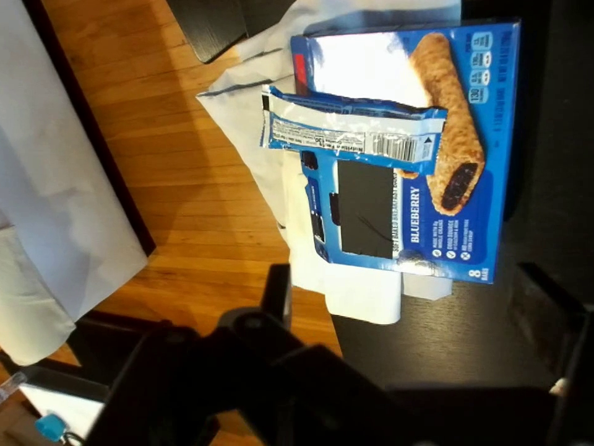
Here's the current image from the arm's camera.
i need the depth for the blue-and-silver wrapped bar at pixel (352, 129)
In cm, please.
33.0 cm
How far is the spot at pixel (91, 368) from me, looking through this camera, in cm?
216.6 cm
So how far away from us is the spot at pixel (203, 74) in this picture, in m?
1.373 m
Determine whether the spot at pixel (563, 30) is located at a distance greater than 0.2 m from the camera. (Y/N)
Y
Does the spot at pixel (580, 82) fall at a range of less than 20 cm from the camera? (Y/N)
N
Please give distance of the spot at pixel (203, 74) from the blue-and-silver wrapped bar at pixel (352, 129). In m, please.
1.154 m
